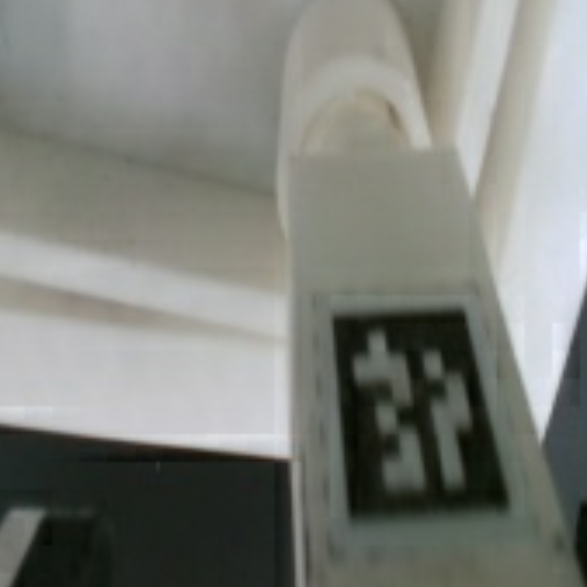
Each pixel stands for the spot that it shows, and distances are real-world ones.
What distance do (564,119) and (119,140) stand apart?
0.348 feet

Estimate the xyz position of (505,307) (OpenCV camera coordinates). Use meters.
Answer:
(0.049, 0.002, 0.126)

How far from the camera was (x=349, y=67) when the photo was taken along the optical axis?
0.353 ft

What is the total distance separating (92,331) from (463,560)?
0.096 m

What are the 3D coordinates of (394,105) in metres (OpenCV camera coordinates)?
(0.020, -0.021, 0.109)

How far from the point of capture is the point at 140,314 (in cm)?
13.1

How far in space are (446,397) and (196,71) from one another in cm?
8.7

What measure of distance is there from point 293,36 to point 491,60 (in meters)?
0.047

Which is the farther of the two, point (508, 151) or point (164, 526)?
point (164, 526)

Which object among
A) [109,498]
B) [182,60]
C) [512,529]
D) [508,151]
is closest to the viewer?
[512,529]

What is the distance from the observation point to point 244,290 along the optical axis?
0.416ft

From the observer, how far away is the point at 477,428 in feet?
0.238

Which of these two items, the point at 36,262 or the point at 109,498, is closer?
the point at 36,262

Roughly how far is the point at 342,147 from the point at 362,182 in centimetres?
1.4

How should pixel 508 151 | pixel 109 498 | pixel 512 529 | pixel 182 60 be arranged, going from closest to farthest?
1. pixel 512 529
2. pixel 508 151
3. pixel 182 60
4. pixel 109 498

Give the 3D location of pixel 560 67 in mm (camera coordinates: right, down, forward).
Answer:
(53, -25, 106)

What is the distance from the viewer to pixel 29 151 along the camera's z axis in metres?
0.142

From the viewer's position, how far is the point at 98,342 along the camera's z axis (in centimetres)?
13.3

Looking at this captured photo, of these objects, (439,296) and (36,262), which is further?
(36,262)

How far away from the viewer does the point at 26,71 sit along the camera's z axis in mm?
139

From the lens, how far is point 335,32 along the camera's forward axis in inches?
4.53

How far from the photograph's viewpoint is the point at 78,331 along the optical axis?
132mm

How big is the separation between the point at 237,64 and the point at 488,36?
6.1cm
